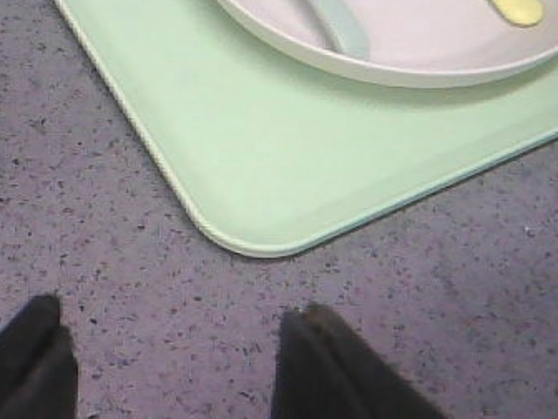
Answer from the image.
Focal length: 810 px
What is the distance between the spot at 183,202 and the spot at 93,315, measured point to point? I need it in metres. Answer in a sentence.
Going straight from the spot at 183,202 to the spot at 93,315 covers 0.058 meters.
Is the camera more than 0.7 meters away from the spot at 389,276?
No
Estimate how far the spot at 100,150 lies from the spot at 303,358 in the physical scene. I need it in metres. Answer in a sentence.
The real-world distance between the spot at 303,358 and the spot at 100,150 is approximately 0.258 meters.
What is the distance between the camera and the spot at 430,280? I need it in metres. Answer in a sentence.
The camera sees the spot at 430,280 at a depth of 0.338 meters.
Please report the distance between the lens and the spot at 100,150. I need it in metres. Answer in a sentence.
The distance from the camera to the spot at 100,150 comes out to 0.350 meters.
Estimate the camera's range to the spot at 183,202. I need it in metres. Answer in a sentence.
From where the picture was taken, the spot at 183,202 is about 0.328 meters away.
